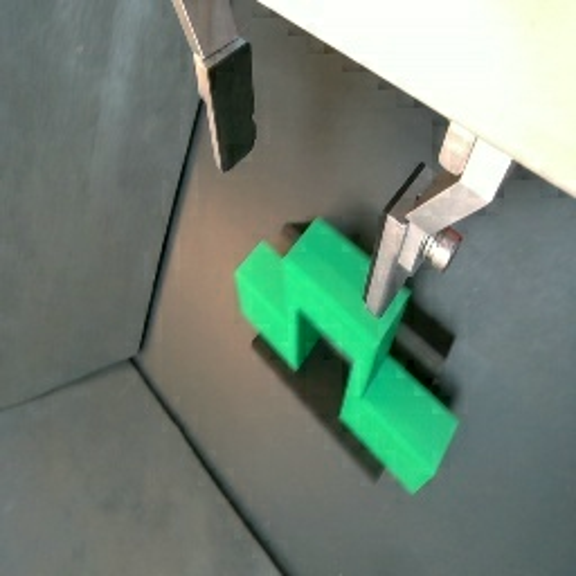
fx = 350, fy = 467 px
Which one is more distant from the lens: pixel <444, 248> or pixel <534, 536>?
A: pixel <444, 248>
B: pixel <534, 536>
B

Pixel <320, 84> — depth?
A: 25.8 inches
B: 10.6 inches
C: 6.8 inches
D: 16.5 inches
B

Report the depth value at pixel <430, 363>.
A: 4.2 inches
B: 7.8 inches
B

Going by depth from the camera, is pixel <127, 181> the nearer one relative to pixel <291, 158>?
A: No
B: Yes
A

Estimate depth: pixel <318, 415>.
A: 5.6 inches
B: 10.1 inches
B

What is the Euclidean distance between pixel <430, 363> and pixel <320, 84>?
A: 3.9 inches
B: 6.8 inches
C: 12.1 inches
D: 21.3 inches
B

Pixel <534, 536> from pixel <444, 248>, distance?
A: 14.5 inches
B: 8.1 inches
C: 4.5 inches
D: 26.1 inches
B

